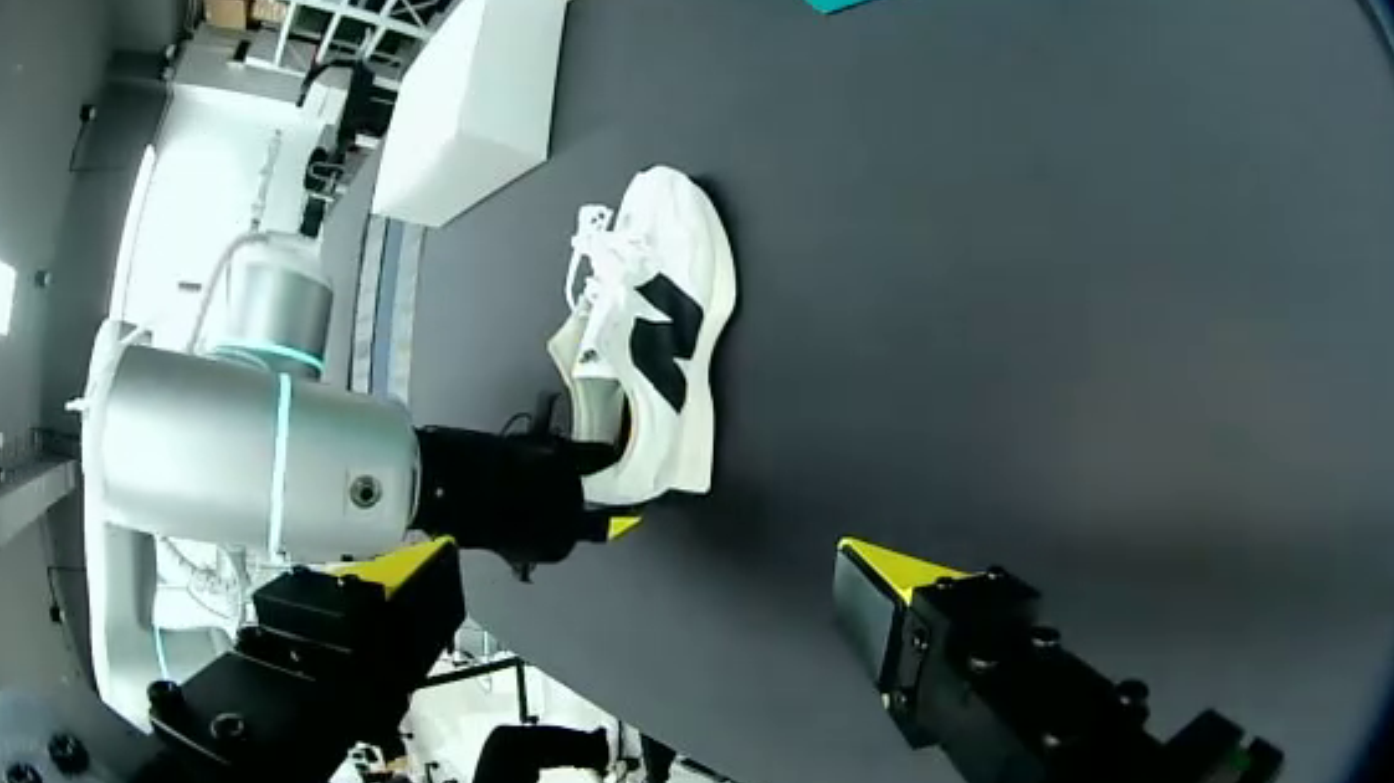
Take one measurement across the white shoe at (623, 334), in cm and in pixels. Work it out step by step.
Actual span ≈ 12.2 cm
Edges: (564, 326), (715, 347)
Span in the image = √((715 - 564)² + (347 - 326)²) = 152 px
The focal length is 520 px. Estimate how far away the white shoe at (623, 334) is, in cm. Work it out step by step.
Distance from the camera = focal length · actual span / span in the image = 520 · 12.2 / 152 = 41.7 cm
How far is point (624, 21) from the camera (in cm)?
57.3
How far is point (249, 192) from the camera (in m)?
3.38
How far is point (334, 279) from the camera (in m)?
1.79
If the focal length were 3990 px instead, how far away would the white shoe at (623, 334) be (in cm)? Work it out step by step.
Distance from the camera = focal length · actual span / span in the image = 3990 · 12.2 / 152 = 320.2 cm
